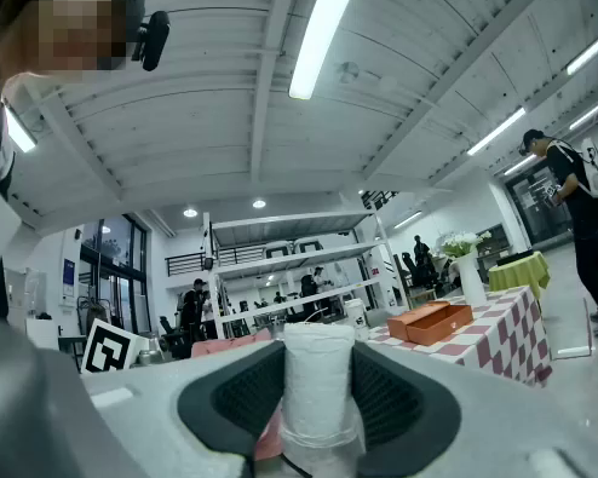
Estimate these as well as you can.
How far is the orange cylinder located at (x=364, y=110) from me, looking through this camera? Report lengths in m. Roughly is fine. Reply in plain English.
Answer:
I don't see an orange cylinder.
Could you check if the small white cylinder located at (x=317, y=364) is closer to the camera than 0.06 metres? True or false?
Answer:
false
